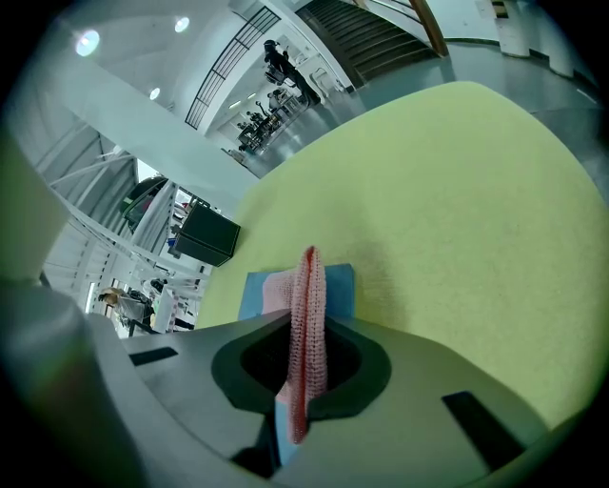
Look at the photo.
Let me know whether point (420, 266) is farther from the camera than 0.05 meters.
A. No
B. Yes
B. Yes
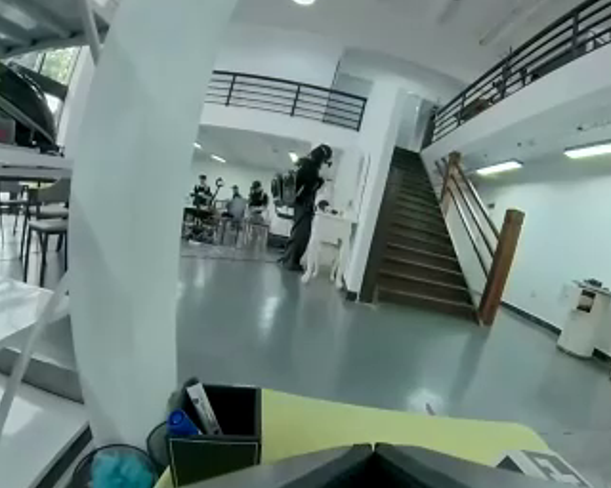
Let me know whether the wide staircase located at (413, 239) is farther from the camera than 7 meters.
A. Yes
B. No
B. No
